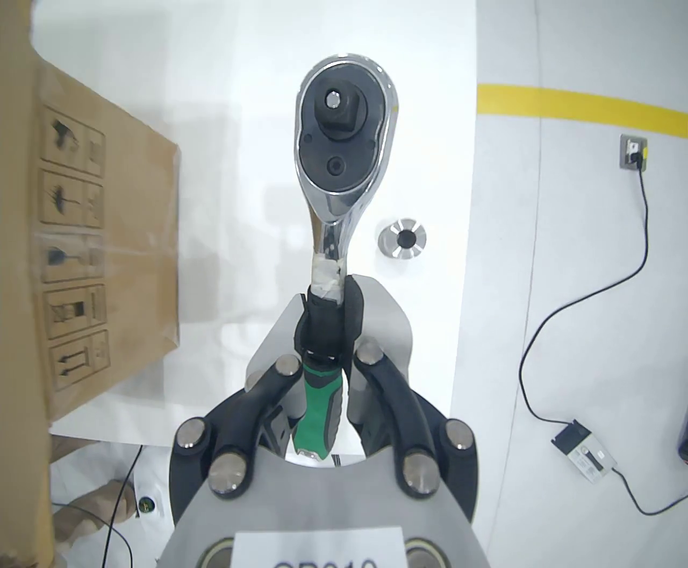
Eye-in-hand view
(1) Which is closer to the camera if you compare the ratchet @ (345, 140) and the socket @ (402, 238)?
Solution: The ratchet
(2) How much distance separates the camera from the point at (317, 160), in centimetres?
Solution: 7.9 centimetres
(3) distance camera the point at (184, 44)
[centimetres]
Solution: 26.2 centimetres
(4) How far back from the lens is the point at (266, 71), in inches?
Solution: 10.5 inches
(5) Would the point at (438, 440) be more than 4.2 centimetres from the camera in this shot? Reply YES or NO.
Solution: YES
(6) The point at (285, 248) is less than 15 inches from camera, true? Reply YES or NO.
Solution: YES
